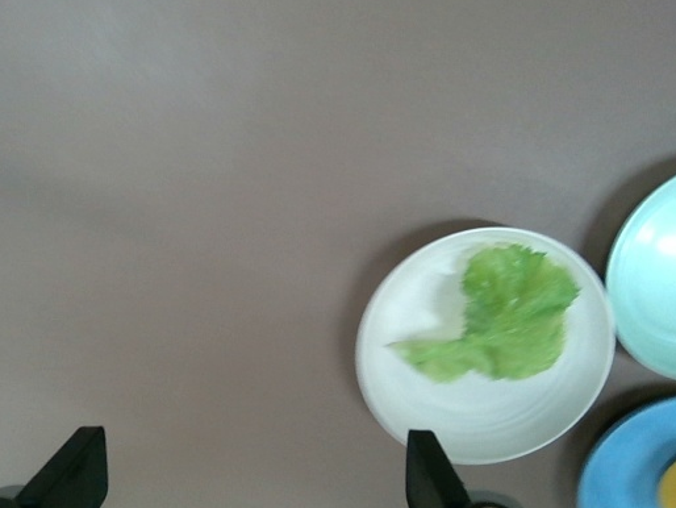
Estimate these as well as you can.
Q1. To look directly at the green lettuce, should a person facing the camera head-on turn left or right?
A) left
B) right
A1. A

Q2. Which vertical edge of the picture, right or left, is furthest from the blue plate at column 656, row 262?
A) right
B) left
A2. B

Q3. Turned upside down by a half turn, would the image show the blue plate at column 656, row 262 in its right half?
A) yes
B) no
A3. B

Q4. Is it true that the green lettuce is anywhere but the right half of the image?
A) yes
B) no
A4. B

